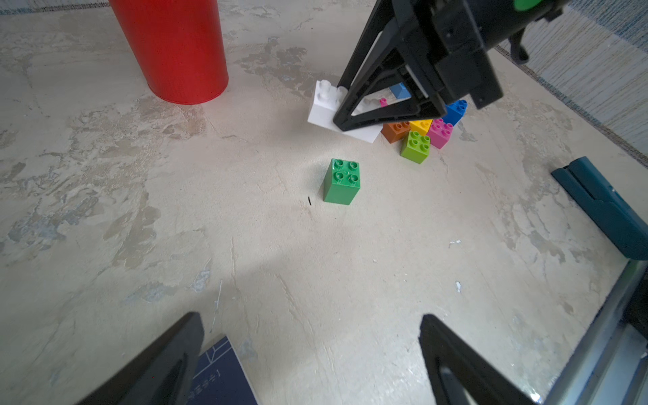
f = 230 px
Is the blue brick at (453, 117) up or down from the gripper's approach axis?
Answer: It's up in the gripper's frame.
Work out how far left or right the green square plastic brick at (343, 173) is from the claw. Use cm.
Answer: Around 2.9 centimetres right.
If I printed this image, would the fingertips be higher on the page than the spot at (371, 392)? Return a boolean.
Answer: True.
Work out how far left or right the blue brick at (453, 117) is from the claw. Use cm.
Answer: Around 21.1 centimetres right.
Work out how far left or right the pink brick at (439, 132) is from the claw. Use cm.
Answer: Around 18.5 centimetres right.
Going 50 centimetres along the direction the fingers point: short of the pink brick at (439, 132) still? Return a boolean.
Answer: False
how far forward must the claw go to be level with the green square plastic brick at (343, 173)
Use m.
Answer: I'd say 0.162 metres.
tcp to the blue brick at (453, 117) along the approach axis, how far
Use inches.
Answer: 11.7 inches from the fingertips.
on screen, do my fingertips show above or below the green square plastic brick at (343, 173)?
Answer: In the photo, the fingertips are below the green square plastic brick at (343, 173).
